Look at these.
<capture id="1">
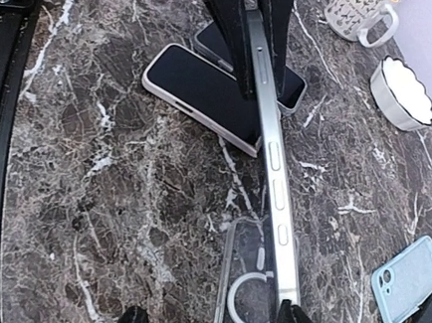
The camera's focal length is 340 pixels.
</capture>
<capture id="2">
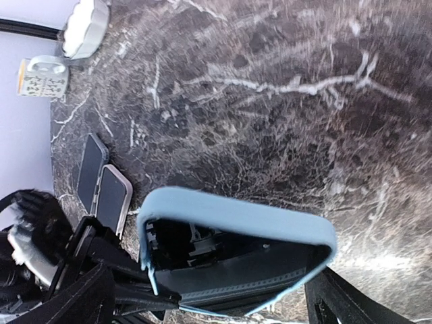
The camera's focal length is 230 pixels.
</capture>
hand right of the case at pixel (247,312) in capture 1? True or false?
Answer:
false
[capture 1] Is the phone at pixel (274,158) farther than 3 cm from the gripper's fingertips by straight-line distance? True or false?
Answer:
true
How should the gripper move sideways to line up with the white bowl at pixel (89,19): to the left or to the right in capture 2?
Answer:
left
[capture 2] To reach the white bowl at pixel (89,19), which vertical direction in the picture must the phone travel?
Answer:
up
